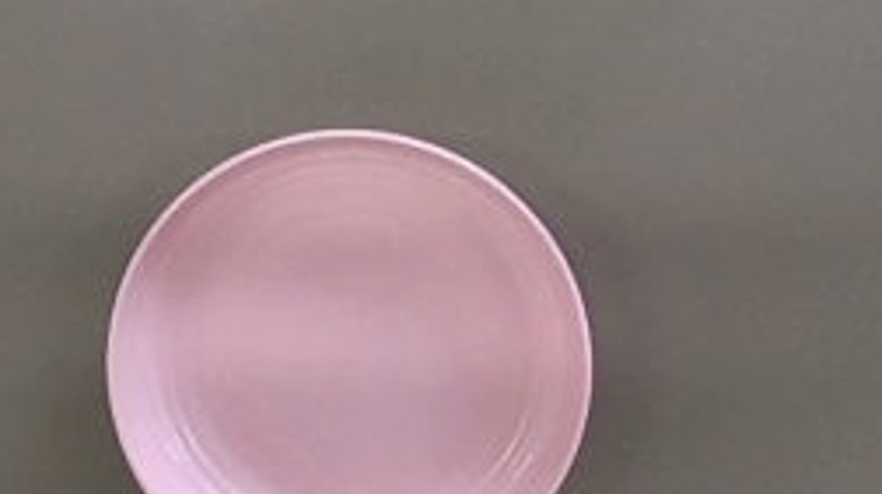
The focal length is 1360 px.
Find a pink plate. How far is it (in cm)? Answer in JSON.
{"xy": [348, 324], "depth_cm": 56.9}
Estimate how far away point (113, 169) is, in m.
0.572
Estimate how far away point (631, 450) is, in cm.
57.7
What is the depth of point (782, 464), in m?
0.576
